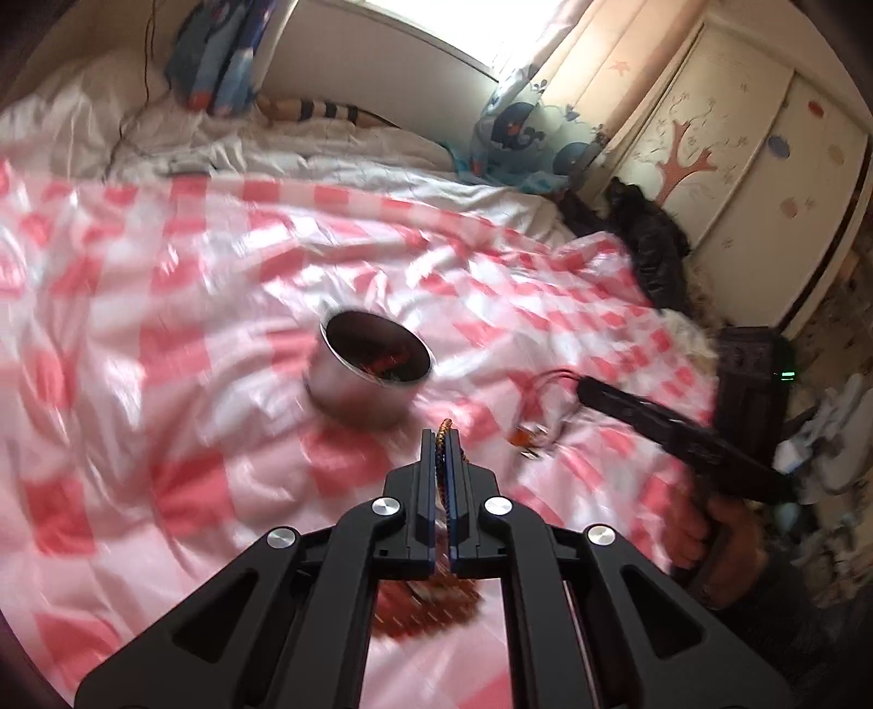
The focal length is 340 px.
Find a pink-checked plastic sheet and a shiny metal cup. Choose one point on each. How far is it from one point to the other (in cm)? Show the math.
Pink-checked plastic sheet: at (162, 432), depth ≈ 15.3 cm
Shiny metal cup: at (356, 338), depth ≈ 28.9 cm
Difference in the image plane ≈ 11.7 cm
Depth difference = 28.9 - 15.3 = 13.6 cm
Straight-line distance = √(difference in the image plane² + depth difference²) = √(11.7² + 13.6²) = 17.9 cm
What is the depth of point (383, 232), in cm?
46.9
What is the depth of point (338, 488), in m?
0.198
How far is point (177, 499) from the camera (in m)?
0.145
